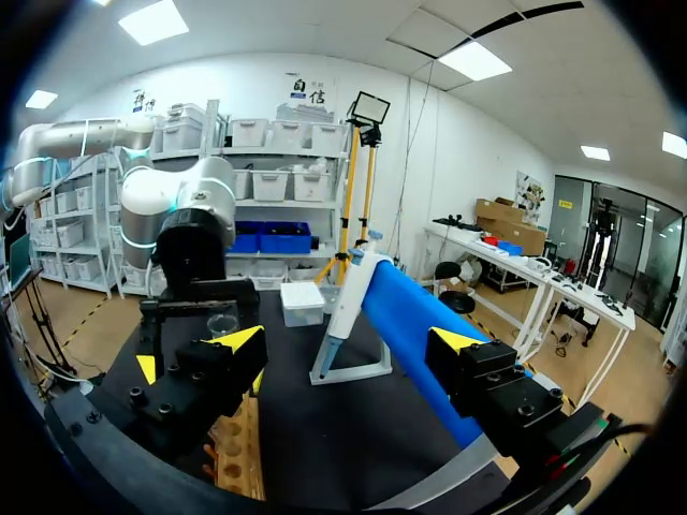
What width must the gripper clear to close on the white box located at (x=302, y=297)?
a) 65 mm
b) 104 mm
b
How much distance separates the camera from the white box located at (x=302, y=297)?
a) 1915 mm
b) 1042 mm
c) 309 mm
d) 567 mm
d
